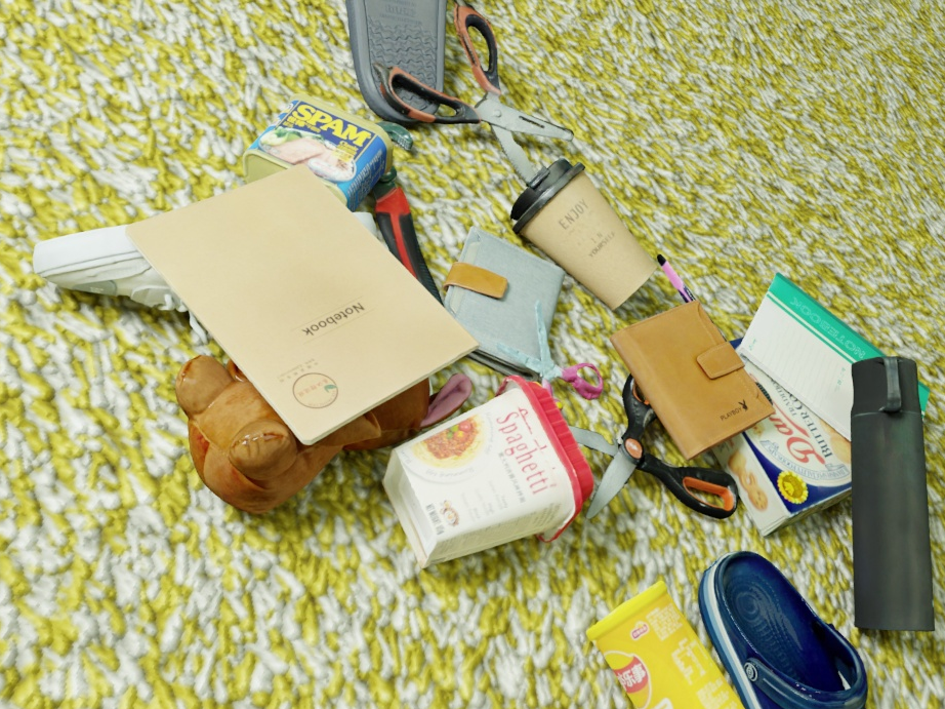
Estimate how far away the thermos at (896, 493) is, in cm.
84.7
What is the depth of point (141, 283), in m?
0.661
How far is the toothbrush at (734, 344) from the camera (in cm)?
90.2
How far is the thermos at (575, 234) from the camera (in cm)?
90.3
